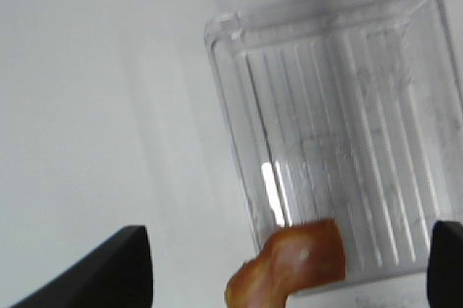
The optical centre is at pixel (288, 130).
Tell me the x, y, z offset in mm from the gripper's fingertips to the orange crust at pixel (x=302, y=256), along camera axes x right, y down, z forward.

(9, 51, 194)

